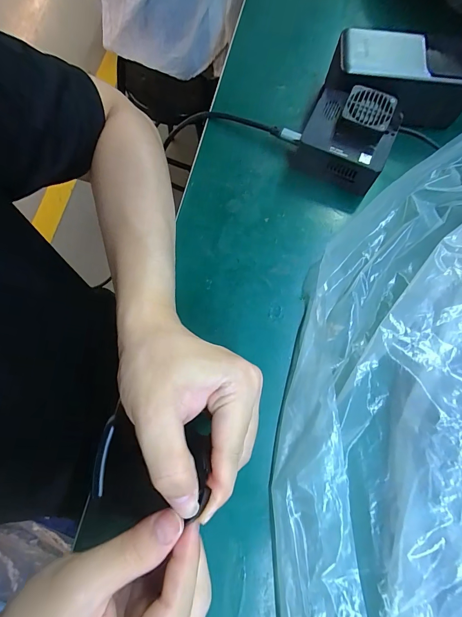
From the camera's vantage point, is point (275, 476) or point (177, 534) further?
point (275, 476)

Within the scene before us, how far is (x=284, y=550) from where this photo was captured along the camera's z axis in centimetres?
22.2

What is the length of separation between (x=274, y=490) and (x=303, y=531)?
0.101ft

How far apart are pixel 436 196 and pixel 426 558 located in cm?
26.4

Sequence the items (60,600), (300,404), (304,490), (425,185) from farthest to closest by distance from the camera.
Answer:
1. (425,185)
2. (300,404)
3. (304,490)
4. (60,600)

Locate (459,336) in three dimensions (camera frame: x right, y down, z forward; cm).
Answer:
(15.9, 2.0, 23.0)

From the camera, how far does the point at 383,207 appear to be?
0.979 ft

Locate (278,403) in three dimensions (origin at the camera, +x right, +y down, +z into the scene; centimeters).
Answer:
(3.8, 7.7, 25.7)

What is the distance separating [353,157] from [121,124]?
0.202 meters

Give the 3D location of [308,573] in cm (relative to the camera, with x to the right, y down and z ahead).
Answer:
(5.2, 17.8, 20.8)

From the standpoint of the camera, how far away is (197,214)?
0.303 metres

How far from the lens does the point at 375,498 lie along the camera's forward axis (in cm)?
21.8

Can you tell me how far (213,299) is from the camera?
0.921ft

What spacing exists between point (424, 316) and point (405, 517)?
14.0cm

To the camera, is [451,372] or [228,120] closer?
[451,372]

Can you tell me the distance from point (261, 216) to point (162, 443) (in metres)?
0.227

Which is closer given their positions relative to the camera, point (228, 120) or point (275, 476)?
point (275, 476)

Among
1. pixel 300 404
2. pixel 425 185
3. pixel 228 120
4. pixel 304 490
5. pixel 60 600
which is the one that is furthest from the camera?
pixel 228 120

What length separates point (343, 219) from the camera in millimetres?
315

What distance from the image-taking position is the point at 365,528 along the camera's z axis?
216 mm

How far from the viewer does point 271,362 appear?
0.871ft

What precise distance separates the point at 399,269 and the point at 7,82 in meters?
0.322

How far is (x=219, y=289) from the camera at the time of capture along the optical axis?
0.932ft
